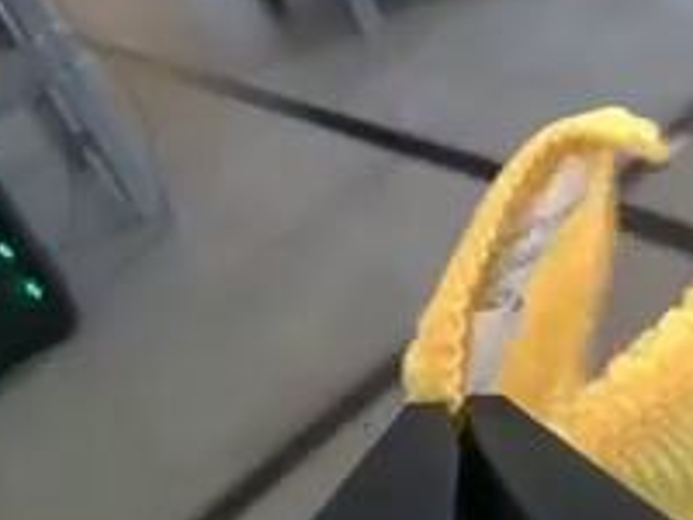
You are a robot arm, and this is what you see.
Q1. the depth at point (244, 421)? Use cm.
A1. approx. 212 cm

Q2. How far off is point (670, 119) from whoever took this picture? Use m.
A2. approx. 2.39 m

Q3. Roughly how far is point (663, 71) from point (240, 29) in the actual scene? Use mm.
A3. approx. 1737 mm

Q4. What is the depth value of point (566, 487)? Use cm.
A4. approx. 8 cm

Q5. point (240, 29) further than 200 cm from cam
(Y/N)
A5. Y

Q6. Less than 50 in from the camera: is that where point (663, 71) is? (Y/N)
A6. N

